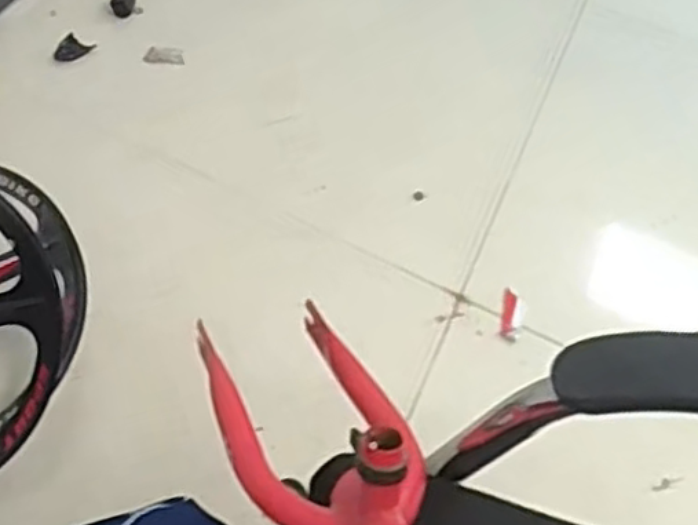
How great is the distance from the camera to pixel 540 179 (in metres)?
2.136

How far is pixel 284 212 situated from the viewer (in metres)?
1.346

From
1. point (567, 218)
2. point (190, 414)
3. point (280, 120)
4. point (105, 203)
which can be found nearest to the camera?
point (190, 414)

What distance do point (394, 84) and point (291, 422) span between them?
0.670 metres

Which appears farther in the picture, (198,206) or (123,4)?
(123,4)

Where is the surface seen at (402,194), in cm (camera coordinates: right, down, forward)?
(7.9, -10.7, 138.1)

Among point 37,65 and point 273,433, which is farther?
point 37,65

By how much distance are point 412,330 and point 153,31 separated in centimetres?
70.9

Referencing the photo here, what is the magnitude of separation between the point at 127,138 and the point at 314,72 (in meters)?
0.358

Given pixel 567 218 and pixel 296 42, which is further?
pixel 567 218

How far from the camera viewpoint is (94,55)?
144.2 cm

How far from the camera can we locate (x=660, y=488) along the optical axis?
1.210 meters

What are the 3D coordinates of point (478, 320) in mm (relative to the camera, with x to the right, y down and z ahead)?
(176, 78, 1291)

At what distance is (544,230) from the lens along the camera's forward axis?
2158mm

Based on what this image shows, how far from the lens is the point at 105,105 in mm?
1374

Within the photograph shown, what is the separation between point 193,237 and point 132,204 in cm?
11.0

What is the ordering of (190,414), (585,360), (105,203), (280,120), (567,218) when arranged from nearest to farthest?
1. (585,360)
2. (190,414)
3. (105,203)
4. (280,120)
5. (567,218)

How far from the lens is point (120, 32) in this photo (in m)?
1.487

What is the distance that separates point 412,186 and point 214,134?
12.92 inches

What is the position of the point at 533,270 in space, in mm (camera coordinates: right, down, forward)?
(426, 13, 2181)

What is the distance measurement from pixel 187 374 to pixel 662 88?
1.351 metres

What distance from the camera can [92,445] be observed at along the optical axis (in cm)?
105.2

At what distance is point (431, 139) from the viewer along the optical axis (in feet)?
4.812
